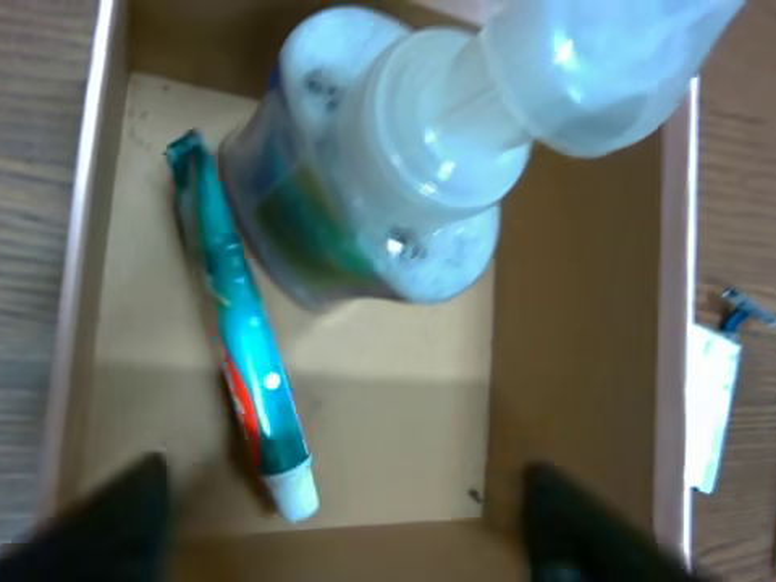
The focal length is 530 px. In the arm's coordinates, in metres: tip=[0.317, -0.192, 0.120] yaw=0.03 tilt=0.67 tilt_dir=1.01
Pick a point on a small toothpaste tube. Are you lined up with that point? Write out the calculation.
Small toothpaste tube: pixel (244, 338)
Spot straight below the gripper: (219, 399)
Gap right in the picture ≈ 0.001 m
Gap up in the picture ≈ 0.025 m
Picture right, in the arm's axes = (cos(yaw), sin(yaw)) = (cos(0.03), sin(0.03)) = (1.000, 0.030)
Picture up, in the arm's axes = (-sin(yaw), cos(yaw)) = (-0.030, 1.000)
Move = gap right · picture right + gap up · picture up = 0.001 · (1.000, 0.030) + 0.025 · (-0.030, 1.000) = (0.000, 0.025) m
Target = tip + move = (0.317, -0.192) + (0.000, 0.025) = (0.317, -0.167) m
Distance to move = √(0.000² + 0.025²) = 0.025 m
Lined up (within 0.02 m)? 0.025 ≥ 0.02, so no
